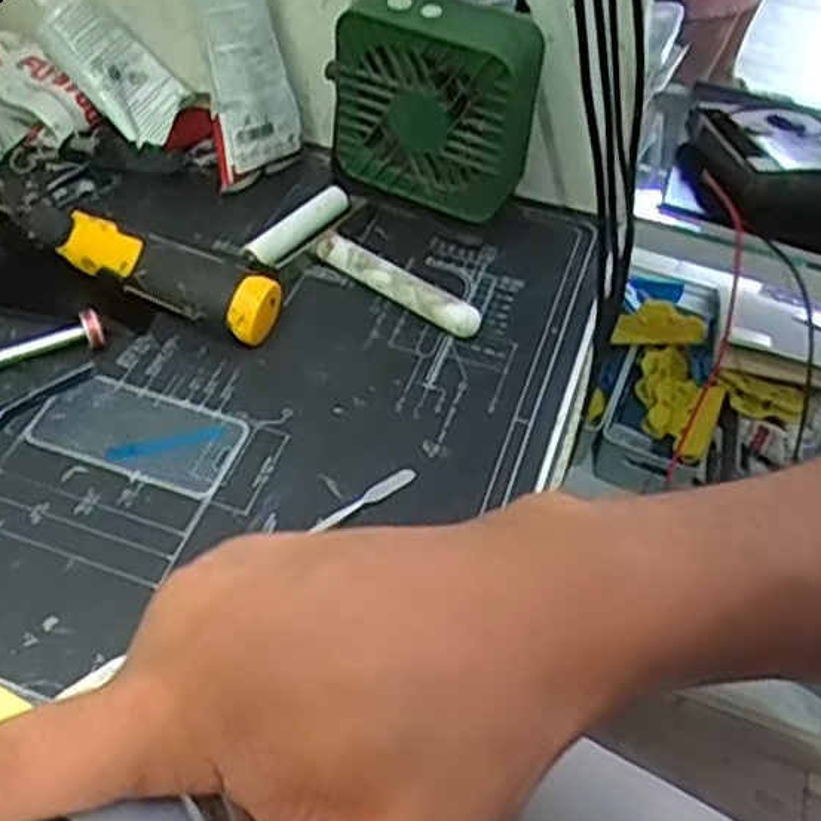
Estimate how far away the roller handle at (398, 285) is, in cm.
48.5
